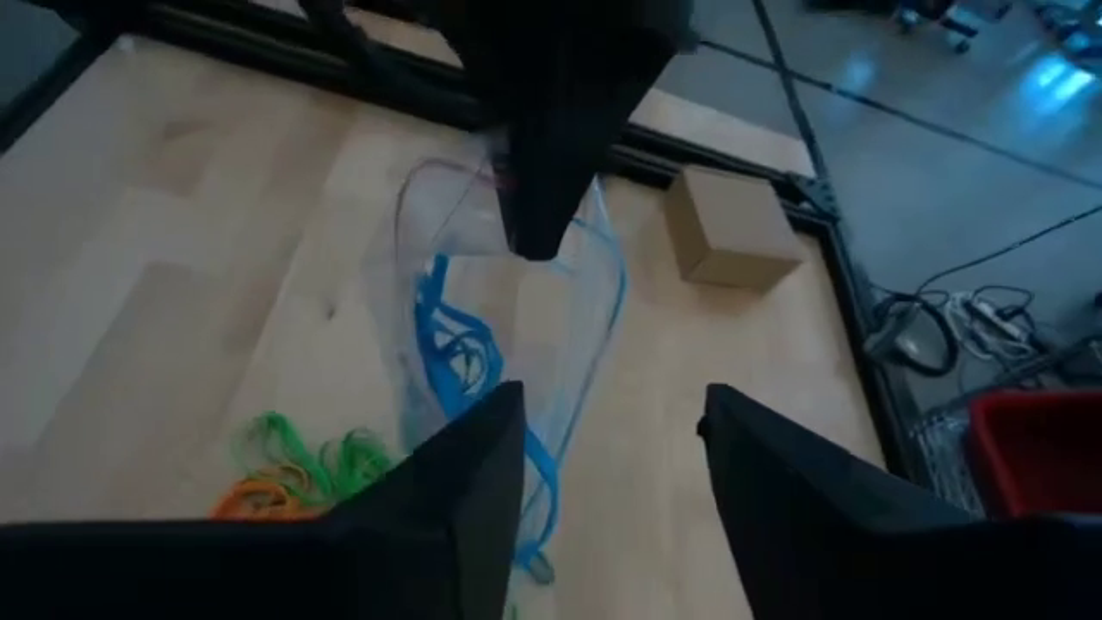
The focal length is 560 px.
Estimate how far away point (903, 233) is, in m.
2.29
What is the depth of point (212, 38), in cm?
49.9
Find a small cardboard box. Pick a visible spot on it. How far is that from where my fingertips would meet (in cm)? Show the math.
Where the fingertips would meet: pixel (611, 408), depth ≈ 10.9 cm
Small cardboard box: pixel (732, 224), depth ≈ 53.0 cm
Ahead = object depth - fingertip depth = 53.0 - 10.9 = 42.1 cm
Right of the fingertips ≈ 15.6 cm
Down from the fingertips ≈ -10.2 cm
Straight-line distance = √(ahead² + right² + down²) = √(42.1² + 15.6² + (-10.2)²) = 46.0 cm
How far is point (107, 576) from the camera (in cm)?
3.7
